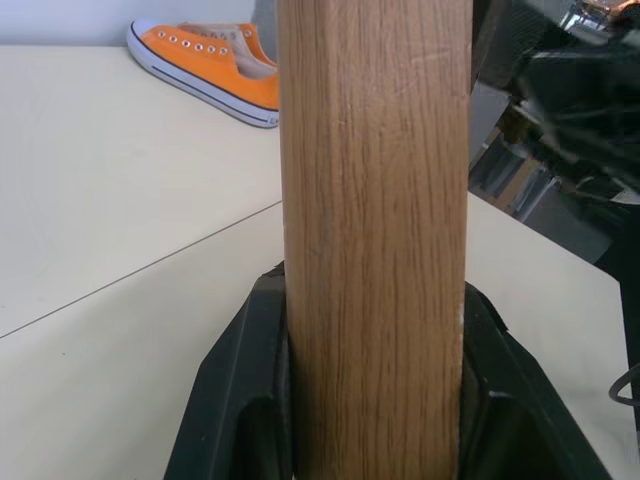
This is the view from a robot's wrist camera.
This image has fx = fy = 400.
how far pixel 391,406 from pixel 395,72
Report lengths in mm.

Around 55 mm.

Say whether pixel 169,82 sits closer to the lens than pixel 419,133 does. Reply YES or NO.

NO

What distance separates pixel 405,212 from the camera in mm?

Somewhere near 64 mm.

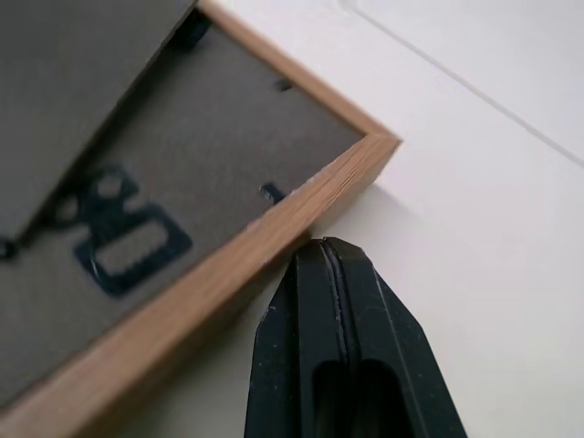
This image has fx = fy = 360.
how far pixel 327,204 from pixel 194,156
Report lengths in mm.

Around 38 mm.

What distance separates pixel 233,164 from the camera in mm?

Somewhere near 98 mm.

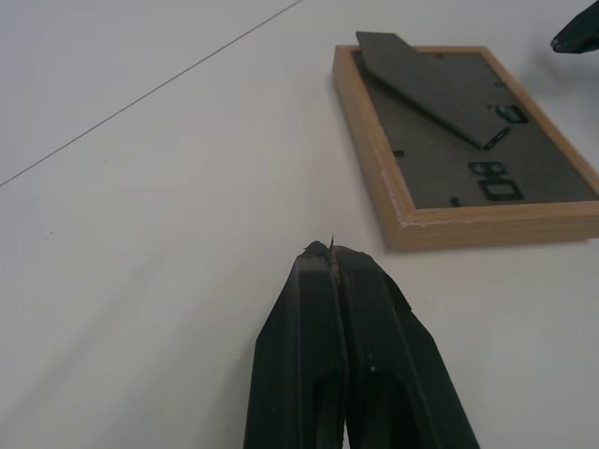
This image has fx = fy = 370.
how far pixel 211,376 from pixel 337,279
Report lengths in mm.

Around 77 mm.

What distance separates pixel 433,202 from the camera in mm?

Somewhere near 161 mm.

